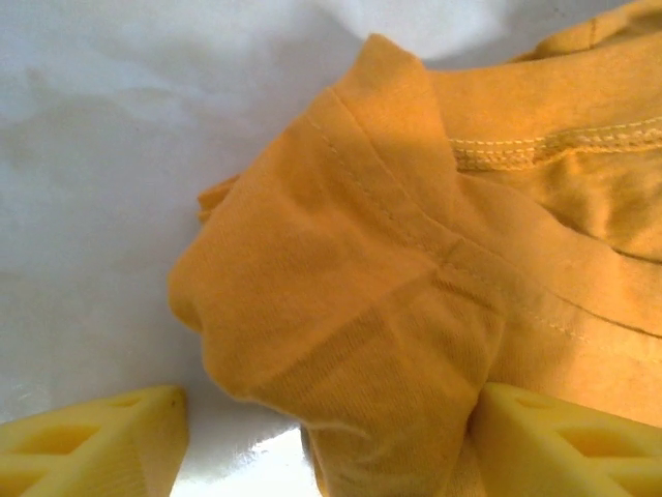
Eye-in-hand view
Operator: So how far away from us is the spot at (385,100) in this picture (cm)?
Robot: around 7.8 centimeters
Operator: Can you measure the spot at (259,125) to the spot at (145,340) (cm)?
Robot: around 5.2 centimeters
Operator: Depth reading at the spot at (417,161) (cm)?
Robot: around 7.8 centimeters
